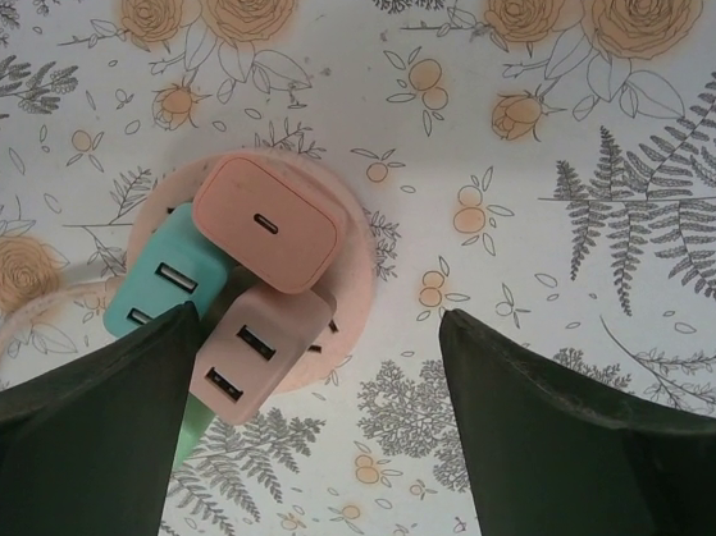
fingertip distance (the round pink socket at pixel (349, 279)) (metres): 0.050
